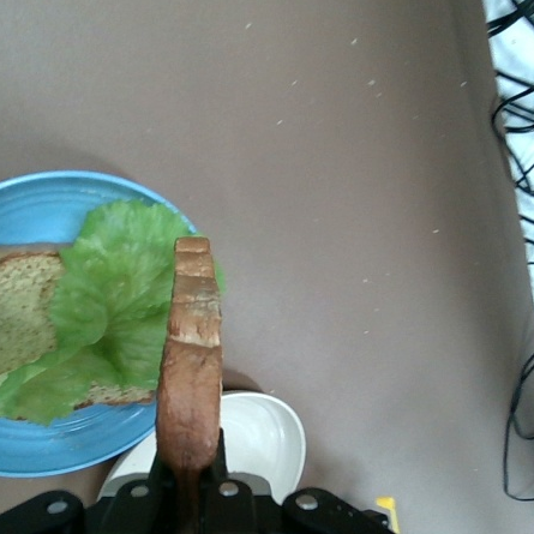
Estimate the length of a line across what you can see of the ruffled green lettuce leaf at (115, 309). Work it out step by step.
Real span ≈ 14.9 cm
Edge pixels: (32, 422), (183, 218)
Span in pixels = √((183 - 32)² + (422 - 218)²) = 254 px
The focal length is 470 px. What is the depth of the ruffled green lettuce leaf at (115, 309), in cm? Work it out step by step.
Distance from the camera = focal length × real span / span in pixels = 470 × 14.9 / 254 = 27.6 cm
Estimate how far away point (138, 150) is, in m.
0.29
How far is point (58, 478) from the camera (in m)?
0.33
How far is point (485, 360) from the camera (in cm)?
59.2
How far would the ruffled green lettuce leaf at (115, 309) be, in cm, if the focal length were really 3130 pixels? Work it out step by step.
Distance from the camera = focal length × real span / span in pixels = 3130 × 14.9 / 254 = 183.6 cm
